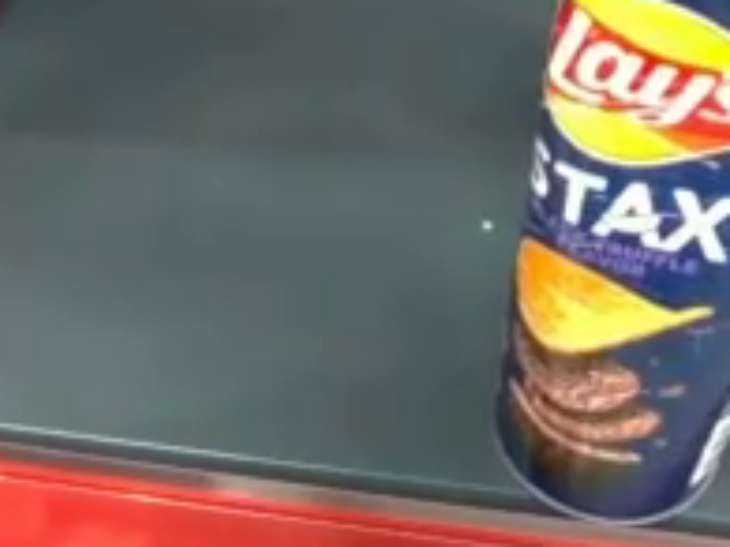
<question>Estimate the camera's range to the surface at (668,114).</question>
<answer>9.7in</answer>
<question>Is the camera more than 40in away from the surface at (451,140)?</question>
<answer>no</answer>
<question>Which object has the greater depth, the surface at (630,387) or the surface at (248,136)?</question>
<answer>the surface at (248,136)</answer>
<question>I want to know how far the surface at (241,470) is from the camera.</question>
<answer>14.6in</answer>
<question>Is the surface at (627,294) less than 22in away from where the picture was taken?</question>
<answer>yes</answer>
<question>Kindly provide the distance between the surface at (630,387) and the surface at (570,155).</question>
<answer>2.8in</answer>
